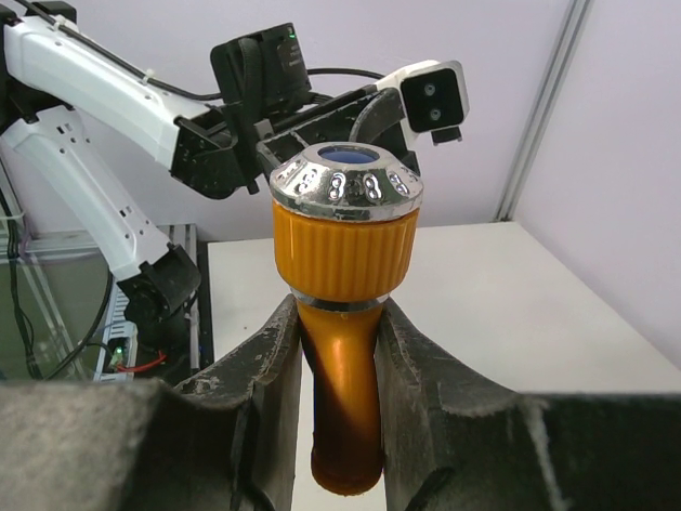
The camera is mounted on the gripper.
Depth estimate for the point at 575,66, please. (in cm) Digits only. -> 80.7
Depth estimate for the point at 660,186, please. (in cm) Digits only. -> 66.6
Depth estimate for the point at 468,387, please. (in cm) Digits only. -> 7.3
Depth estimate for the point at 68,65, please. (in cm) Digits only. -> 37.3
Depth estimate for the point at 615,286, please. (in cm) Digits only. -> 75.6
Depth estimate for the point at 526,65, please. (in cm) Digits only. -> 83.5
